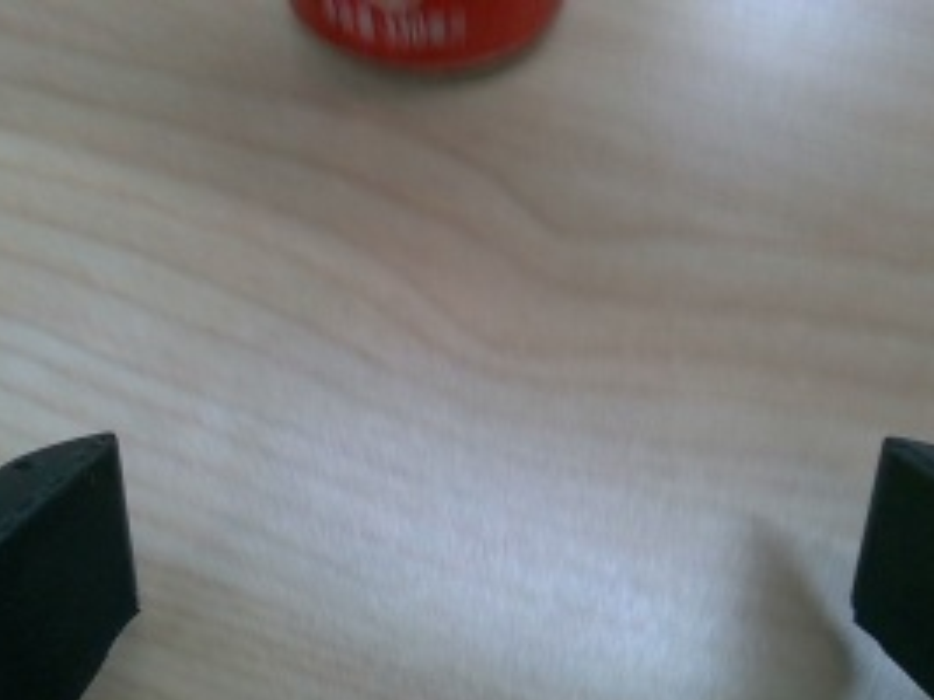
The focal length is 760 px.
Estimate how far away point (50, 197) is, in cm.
13.2
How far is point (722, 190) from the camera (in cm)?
13.3
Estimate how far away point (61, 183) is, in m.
0.133
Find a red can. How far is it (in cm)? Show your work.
Pixel: (453, 43)
Opposite edges: (323, 35), (536, 35)
Span in pixels = 536 − 323 = 213 px
True span ≈ 3.9 cm
Depth = focal length × true span / span in pixels = 760 × 3.9 / 213 = 13.9 cm
